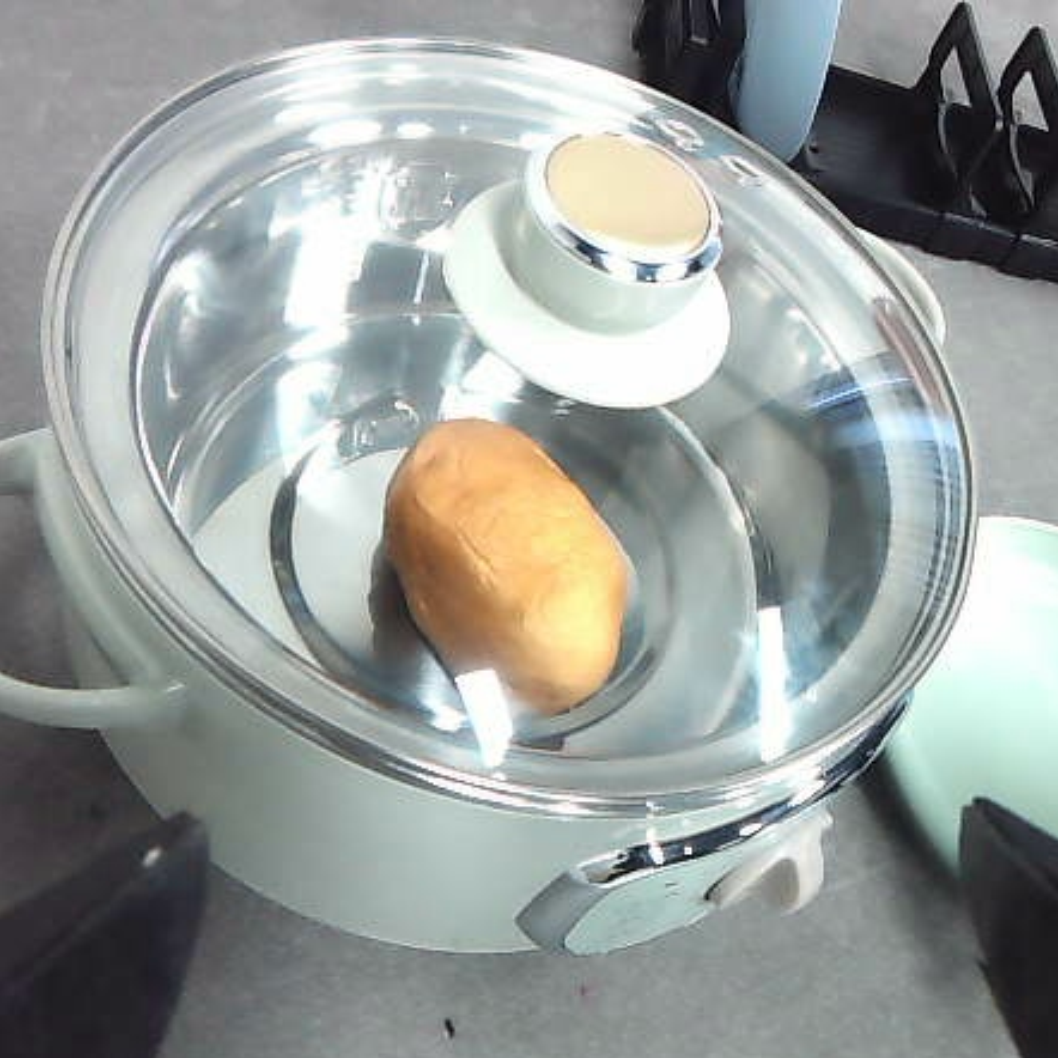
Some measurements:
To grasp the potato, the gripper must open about 8.7cm.
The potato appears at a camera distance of 29.6cm.
